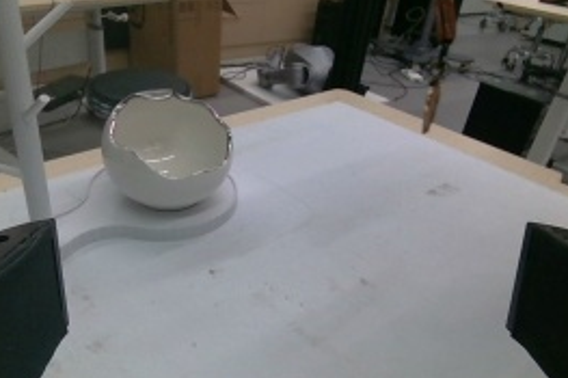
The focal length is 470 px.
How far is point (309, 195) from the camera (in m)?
0.58
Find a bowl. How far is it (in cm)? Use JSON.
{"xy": [167, 143], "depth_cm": 53.4}
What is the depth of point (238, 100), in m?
2.64
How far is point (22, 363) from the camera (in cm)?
7.3
